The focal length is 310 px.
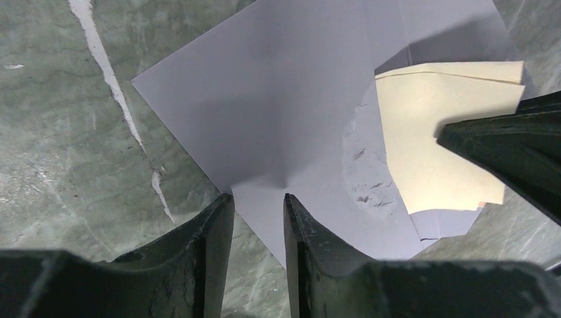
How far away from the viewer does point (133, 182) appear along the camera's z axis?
0.127 m

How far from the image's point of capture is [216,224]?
105mm

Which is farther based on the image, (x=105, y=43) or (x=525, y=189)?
(x=525, y=189)

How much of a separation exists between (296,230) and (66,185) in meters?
0.090

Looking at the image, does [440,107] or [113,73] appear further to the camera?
[440,107]

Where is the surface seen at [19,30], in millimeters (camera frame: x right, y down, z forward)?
(-77, -38, 89)

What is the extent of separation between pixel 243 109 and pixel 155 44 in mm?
41

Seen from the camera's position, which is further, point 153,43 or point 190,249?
point 153,43

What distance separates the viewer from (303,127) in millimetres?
147

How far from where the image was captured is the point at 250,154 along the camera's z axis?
143 mm

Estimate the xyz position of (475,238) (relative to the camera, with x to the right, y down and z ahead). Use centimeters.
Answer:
(17.7, 7.2, 28.6)

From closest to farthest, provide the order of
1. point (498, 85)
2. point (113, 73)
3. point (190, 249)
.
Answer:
point (190, 249) < point (113, 73) < point (498, 85)

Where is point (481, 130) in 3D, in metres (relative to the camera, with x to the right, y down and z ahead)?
(0.090, -0.013, 0.143)

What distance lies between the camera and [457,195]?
7.67 inches

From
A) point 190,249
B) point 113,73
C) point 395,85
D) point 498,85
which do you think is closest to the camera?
point 190,249

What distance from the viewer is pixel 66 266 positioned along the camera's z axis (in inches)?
1.30

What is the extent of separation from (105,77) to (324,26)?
0.085m

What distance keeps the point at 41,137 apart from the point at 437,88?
0.549 feet

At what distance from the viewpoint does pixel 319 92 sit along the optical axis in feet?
0.464

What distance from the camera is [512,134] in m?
0.133

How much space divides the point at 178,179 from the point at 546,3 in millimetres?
211

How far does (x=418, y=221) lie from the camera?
0.226 meters

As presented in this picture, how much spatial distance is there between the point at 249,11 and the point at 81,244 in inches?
4.68
